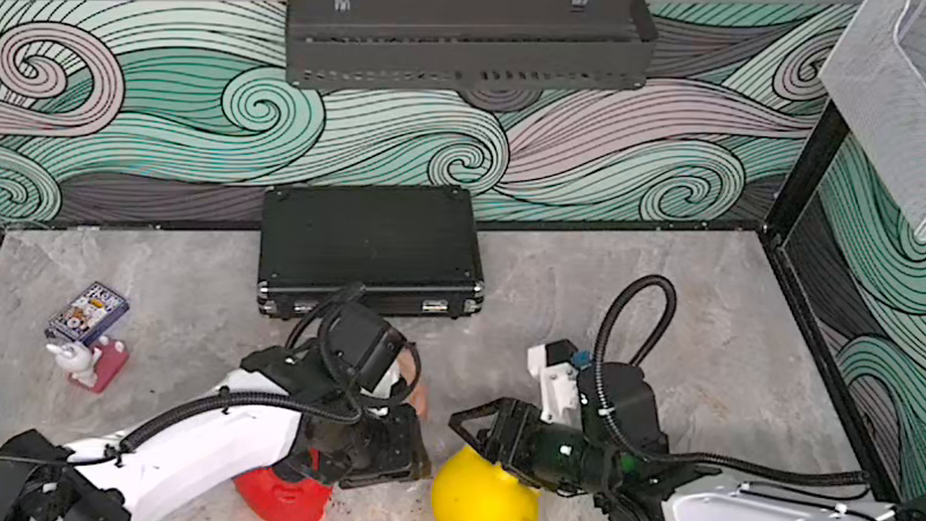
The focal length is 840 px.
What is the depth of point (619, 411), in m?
0.711
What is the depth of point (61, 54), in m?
1.071
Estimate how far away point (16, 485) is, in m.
0.485
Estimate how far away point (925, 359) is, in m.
0.983
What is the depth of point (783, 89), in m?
1.107
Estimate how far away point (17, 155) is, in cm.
119.3
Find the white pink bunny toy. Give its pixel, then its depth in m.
(92, 366), 1.028 m
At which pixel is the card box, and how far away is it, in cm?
(87, 315), 110.8 cm
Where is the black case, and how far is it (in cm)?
(416, 248), 114.9 cm
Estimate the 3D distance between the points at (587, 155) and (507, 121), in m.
0.132
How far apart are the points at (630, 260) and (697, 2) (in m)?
0.354
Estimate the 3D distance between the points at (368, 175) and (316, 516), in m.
0.513
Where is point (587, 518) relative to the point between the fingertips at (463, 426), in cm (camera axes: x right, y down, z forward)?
14.4, 10.8, 3.6
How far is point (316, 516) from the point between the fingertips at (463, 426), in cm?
18.9
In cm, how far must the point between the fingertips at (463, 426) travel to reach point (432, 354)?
19.4
